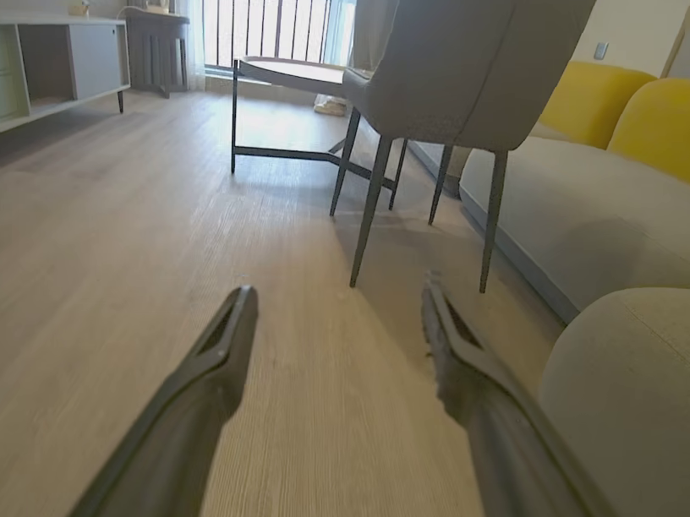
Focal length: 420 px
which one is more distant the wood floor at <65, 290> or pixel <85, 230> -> Pixel <85, 230>
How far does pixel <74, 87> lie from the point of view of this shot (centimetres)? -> About 186.5 centimetres
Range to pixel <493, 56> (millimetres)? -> About 843 millimetres
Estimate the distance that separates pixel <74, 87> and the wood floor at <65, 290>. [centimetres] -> About 138.9 centimetres
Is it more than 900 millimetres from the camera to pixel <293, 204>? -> Yes
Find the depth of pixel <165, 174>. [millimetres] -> About 1705 millimetres
